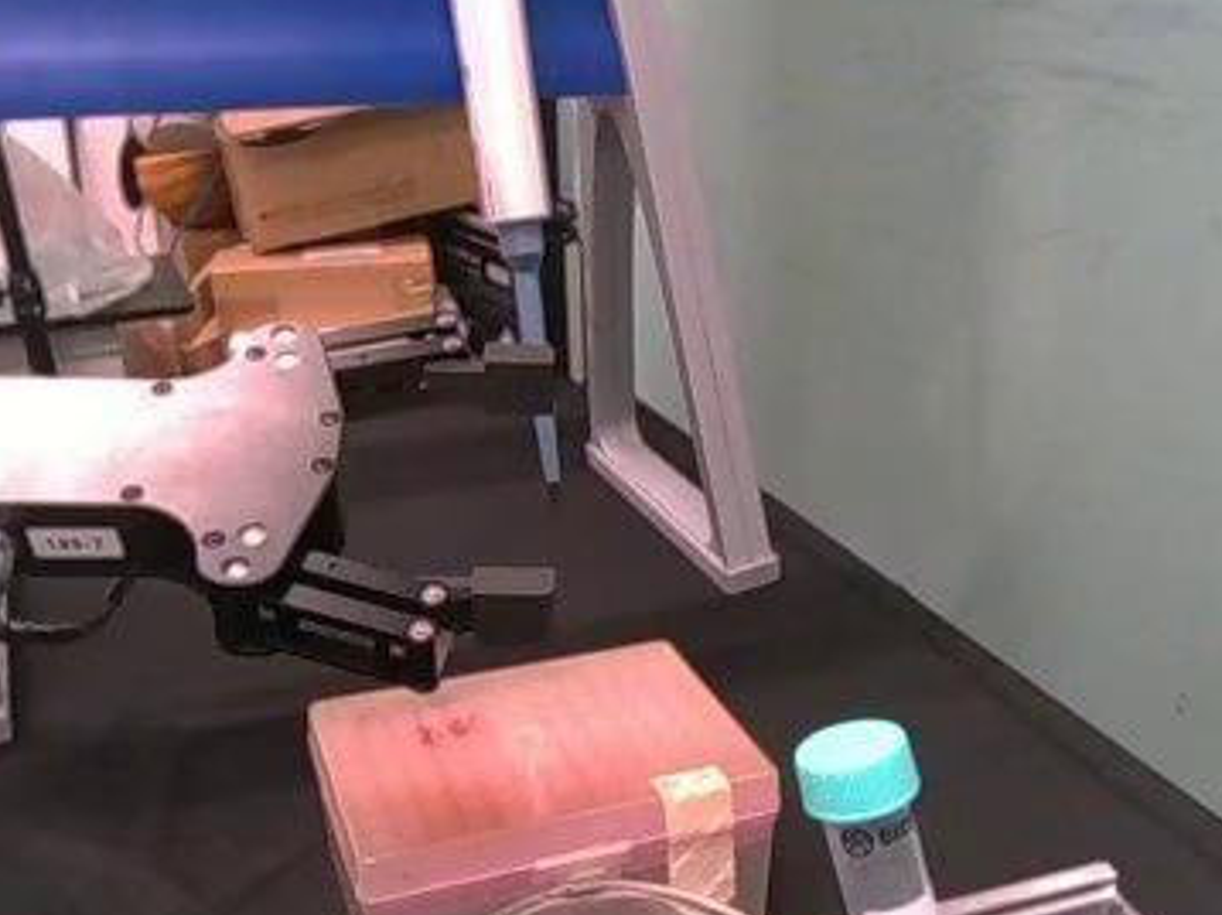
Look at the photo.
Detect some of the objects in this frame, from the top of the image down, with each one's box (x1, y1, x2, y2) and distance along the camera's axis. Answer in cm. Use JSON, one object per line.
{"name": "cardboard box", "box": [218, 109, 478, 253], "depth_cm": 173.2}
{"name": "cardboard box", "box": [195, 236, 437, 341], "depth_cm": 172.5}

